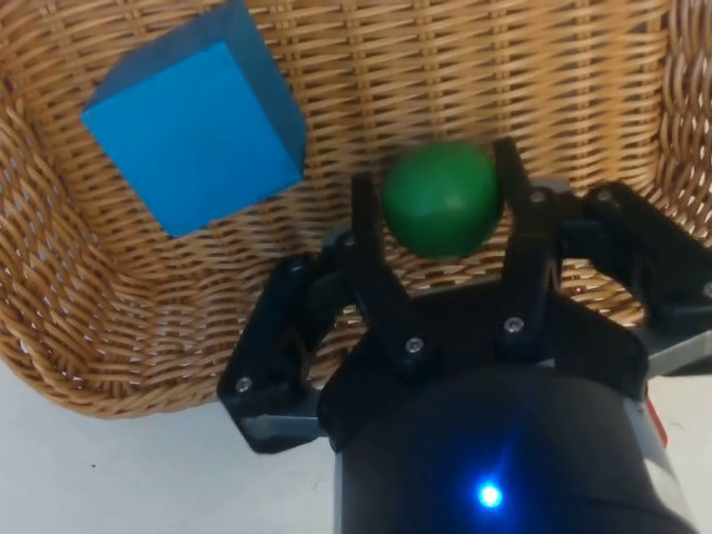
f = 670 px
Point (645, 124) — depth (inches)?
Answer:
10.6 inches.
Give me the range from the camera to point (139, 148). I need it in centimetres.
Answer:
20.7 centimetres.
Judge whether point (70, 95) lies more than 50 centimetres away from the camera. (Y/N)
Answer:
N.
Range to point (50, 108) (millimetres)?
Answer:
255 millimetres.
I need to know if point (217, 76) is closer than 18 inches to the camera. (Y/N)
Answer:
Y.
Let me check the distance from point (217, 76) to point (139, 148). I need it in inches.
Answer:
1.4 inches.
